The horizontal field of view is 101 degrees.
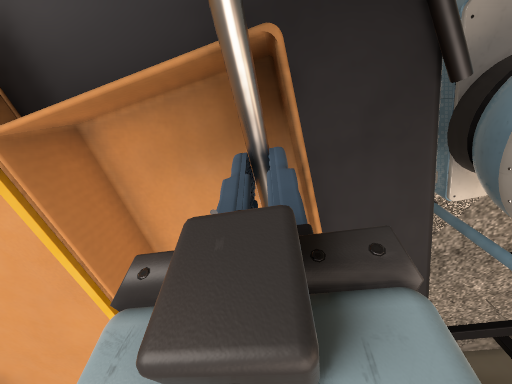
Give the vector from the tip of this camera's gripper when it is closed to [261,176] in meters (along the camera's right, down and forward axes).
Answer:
(0.000, 0.008, -0.001)

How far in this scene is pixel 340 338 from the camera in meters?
0.049

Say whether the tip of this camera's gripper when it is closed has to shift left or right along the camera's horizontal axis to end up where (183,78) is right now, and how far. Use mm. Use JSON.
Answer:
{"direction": "left", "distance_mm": 66}

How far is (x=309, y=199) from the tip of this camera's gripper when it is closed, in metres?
0.048

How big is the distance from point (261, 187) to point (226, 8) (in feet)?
0.349

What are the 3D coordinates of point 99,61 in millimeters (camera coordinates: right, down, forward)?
(-161, -134, 216)

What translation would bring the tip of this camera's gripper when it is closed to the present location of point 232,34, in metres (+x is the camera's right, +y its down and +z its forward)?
(-0.015, -0.056, -0.056)

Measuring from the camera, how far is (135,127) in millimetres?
237

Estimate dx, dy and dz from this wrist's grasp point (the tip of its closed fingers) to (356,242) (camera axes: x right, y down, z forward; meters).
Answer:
(0.028, 0.036, -0.090)

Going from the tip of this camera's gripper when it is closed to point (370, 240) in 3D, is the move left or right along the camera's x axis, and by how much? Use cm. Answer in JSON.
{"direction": "right", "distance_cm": 3.2}

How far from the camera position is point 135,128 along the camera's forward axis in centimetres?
23.8

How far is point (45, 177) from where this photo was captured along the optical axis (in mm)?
196

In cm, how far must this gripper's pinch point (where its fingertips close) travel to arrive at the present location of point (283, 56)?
7.1

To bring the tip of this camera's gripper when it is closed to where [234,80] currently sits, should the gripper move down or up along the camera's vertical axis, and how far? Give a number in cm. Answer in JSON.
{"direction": "up", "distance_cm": 4.2}

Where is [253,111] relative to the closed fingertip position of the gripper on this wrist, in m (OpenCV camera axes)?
(-0.006, -0.029, -0.032)

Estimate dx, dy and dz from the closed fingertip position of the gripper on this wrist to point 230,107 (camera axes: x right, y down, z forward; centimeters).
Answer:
(-3.1, -7.0, 6.4)

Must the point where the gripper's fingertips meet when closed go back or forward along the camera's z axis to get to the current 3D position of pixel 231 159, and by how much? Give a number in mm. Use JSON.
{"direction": "forward", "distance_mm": 89}

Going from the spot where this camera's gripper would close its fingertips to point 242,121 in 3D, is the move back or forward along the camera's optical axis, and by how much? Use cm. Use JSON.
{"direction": "back", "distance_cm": 2.6}
